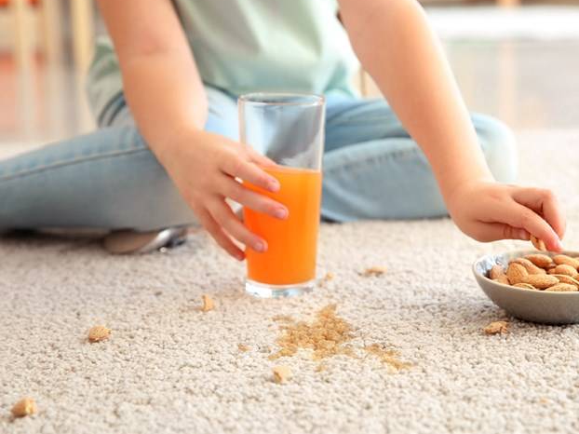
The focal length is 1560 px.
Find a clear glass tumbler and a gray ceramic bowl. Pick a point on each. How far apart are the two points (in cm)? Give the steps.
Clear glass tumbler: pixel (296, 191), depth ≈ 113.8 cm
Gray ceramic bowl: pixel (547, 299), depth ≈ 107.4 cm
Difference in the image plane ≈ 19.2 cm
Depth difference = 113.8 − 107.4 = 6.4 cm
Distance = √(difference in the image plane² + depth difference²) = √(19.2² + 6.4²) = 20.2 cm
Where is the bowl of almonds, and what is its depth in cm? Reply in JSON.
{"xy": [553, 284], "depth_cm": 108.8}
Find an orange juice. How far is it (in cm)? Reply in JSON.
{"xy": [287, 231], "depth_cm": 115.2}
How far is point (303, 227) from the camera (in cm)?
115.9
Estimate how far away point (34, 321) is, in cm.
112.2
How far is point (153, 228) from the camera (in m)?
1.332
